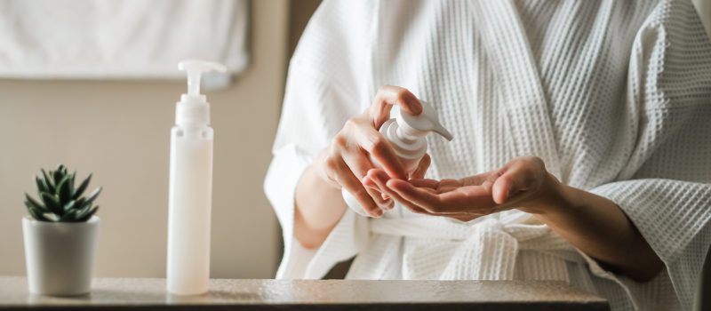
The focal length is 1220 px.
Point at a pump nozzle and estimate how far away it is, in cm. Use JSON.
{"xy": [424, 121], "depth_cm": 108.2}
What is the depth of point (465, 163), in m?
1.43
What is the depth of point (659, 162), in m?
1.46
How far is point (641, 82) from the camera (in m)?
1.43
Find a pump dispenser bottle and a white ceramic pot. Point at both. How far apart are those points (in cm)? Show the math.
Pump dispenser bottle: at (191, 187), depth ≈ 104.0 cm
White ceramic pot: at (59, 256), depth ≈ 100.8 cm
Gap across the image ≈ 11.8 cm
Depth gap = 104.0 - 100.8 = 3.2 cm
Straight-line distance = √(gap across the image² + depth gap²) = √(11.8² + 3.2²) = 12.2 cm
